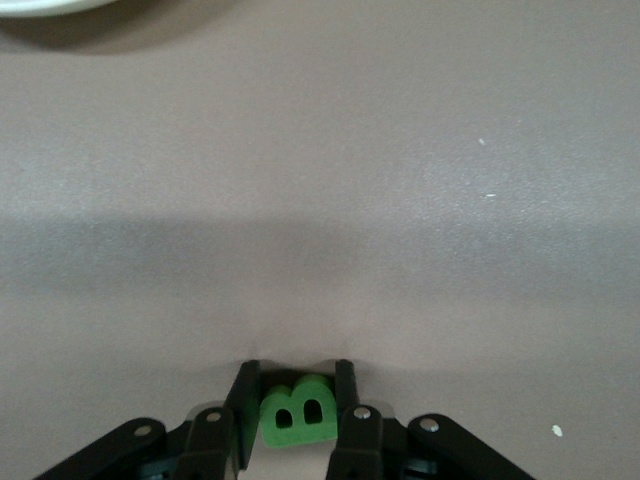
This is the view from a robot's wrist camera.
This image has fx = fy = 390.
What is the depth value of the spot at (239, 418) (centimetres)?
12.3 cm
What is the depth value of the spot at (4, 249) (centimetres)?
15.7 cm
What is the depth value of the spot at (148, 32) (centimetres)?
15.4 cm
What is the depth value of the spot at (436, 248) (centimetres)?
15.7 cm
